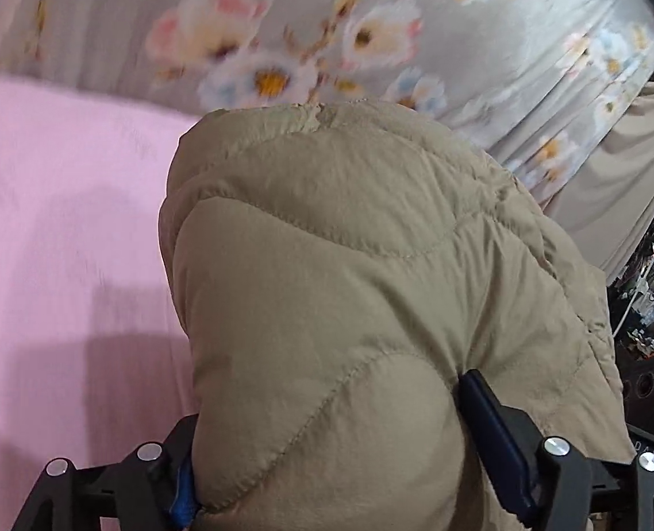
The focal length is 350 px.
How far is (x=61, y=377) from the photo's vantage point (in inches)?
8.03

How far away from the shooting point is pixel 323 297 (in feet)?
0.30

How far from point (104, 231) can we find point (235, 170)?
0.31m

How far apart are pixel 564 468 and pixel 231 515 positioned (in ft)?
0.26

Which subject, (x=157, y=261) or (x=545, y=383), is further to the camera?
(x=157, y=261)

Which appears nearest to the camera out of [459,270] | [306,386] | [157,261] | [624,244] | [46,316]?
[306,386]

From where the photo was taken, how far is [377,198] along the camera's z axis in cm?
10.9

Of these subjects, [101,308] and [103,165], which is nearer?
[101,308]

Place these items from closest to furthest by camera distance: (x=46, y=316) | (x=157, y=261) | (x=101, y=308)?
(x=46, y=316)
(x=101, y=308)
(x=157, y=261)

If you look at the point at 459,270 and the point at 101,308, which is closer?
the point at 459,270

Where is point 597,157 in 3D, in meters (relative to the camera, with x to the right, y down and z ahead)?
(0.828, -0.353, 0.824)

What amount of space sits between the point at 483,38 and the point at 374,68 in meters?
0.27

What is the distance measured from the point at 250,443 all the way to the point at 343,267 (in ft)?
0.17

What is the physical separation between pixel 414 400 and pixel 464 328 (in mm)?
34

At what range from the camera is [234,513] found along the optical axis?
0.07 m

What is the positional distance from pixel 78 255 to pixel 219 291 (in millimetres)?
301

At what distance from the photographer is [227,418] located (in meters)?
0.08

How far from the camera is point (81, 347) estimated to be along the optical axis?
0.767 feet

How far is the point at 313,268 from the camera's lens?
9.4 centimetres

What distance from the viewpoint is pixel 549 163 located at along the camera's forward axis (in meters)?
0.84

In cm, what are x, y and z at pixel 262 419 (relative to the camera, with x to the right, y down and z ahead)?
(-1.6, 3.6, 7.7)

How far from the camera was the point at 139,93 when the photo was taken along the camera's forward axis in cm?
51.9

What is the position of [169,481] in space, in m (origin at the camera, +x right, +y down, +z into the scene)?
(-0.039, 0.051, 0.067)
